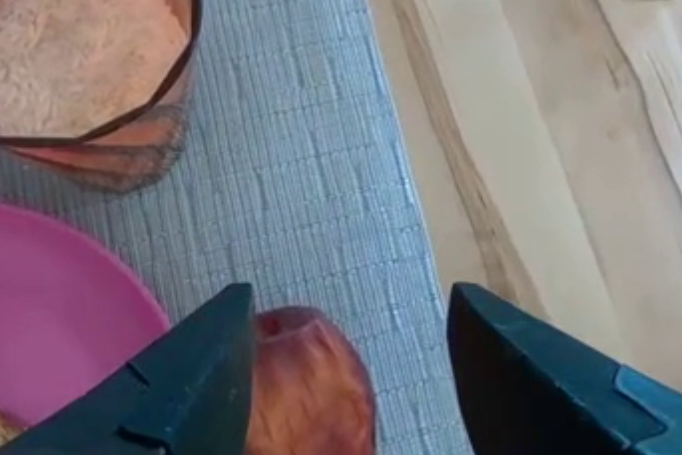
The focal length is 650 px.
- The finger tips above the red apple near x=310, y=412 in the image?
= yes
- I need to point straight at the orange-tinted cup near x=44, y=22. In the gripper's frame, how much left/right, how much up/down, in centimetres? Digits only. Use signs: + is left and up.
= [10, 4]
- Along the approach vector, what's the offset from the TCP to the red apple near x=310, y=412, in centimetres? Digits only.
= 10
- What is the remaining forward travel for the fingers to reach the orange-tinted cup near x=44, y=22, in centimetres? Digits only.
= 14
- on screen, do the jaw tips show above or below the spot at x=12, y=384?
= above
